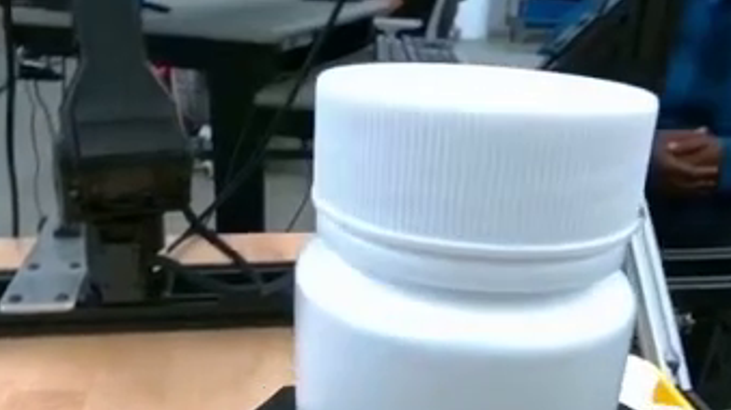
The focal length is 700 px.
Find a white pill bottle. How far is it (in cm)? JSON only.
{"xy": [464, 305], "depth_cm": 6.6}
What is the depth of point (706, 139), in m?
1.111
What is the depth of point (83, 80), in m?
0.437
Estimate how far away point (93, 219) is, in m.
0.488
